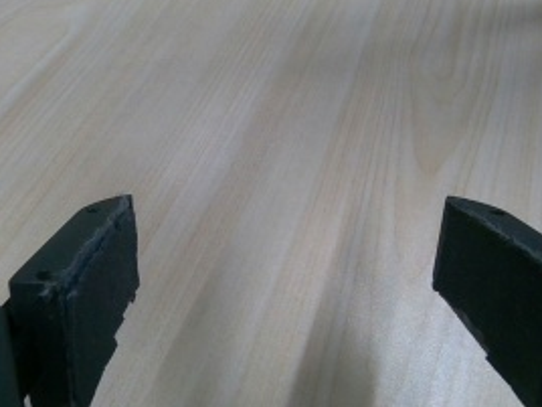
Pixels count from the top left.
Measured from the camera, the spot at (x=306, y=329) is 130 millimetres away.
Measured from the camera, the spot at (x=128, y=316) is 127 millimetres away.
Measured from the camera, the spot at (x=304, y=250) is 143 millimetres away.
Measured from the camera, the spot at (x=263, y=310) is 132 millimetres away.
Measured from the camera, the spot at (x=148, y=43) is 187 millimetres away.
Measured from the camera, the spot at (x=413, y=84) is 187 millimetres away.
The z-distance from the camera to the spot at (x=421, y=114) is 178 millimetres.
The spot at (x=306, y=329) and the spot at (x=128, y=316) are 52 millimetres apart.
